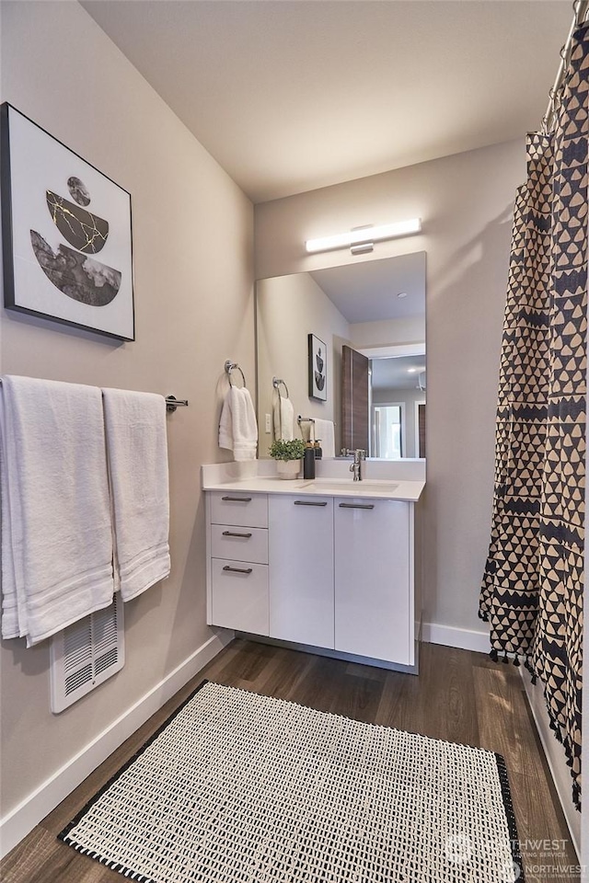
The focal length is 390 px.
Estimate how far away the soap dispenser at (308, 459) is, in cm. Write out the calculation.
Opposite edges: (309, 444), (309, 480)
Physical size ≈ 20.4 cm
Apparent size = 480 - 444 = 36 px
Distance = focal length × physical size / apparent size = 390 × 20.4 / 36 = 221.0 cm
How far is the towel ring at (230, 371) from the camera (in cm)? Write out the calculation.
Opposite edges: (232, 361), (243, 387)
Physical size ≈ 15.1 cm
Apparent size = √((243 - 232)² + (387 - 361)²) = 28 px
Distance = focal length × physical size / apparent size = 390 × 15.1 / 28 = 210.3 cm
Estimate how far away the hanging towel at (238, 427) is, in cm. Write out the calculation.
Opposite edges: (236, 386), (235, 460)
Physical size ≈ 39.0 cm
Apparent size = √((236 - 235)² + (460 - 386)²) = 74 px
Distance = focal length × physical size / apparent size = 390 × 39.0 / 74 = 205.5 cm
